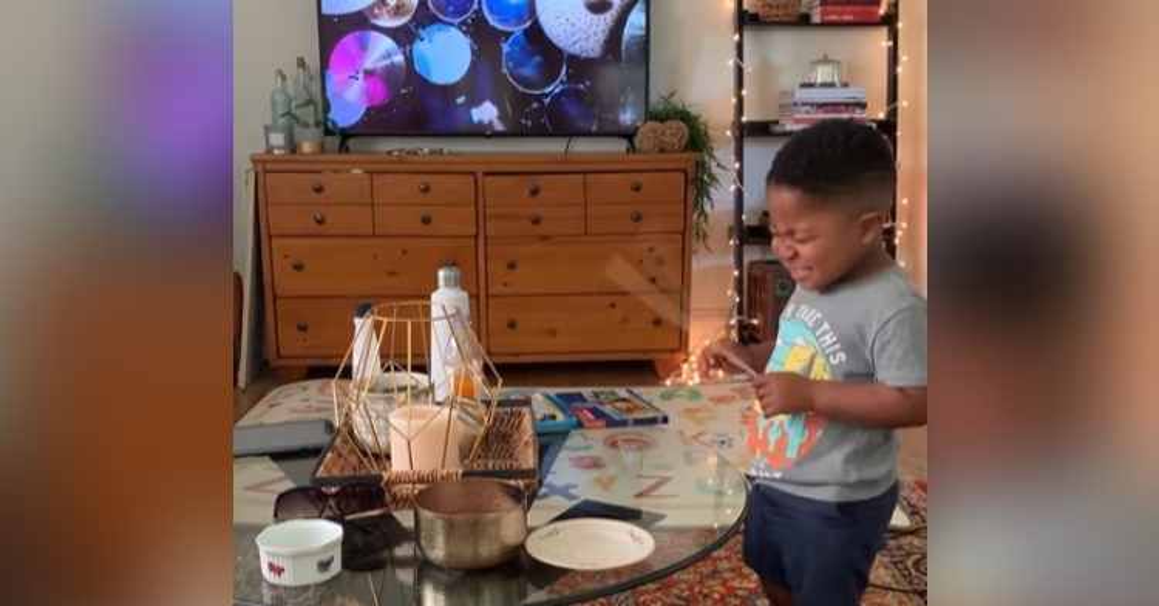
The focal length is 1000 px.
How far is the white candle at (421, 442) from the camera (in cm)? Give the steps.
Edge pixels: (389, 438), (462, 438)
Physical size ≈ 7.8 cm
Apparent size = 462 - 389 = 73 px
Depth = focal length * physical size / apparent size = 1000 * 7.8 / 73 = 106.8 cm
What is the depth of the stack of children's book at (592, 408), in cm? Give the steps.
Edge pixels: (535, 424), (668, 415)
Physical size ≈ 19.0 cm
Apparent size = sqrt((668 - 535)^2 + (424 - 415)^2) = 133 px
Depth = focal length * physical size / apparent size = 1000 * 19.0 / 133 = 142.9 cm
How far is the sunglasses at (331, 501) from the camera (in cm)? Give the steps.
Edge pixels: (274, 506), (387, 499)
Physical size ≈ 11.4 cm
Apparent size = sqrt((387 - 274)^2 + (506 - 499)^2) = 113 px
Depth = focal length * physical size / apparent size = 1000 * 11.4 / 113 = 100.9 cm
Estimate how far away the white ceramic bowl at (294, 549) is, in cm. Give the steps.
Edge pixels: (258, 553), (341, 553)
Physical size ≈ 7.0 cm
Apparent size = 341 - 258 = 83 px
Depth = focal length * physical size / apparent size = 1000 * 7.0 / 83 = 84.3 cm
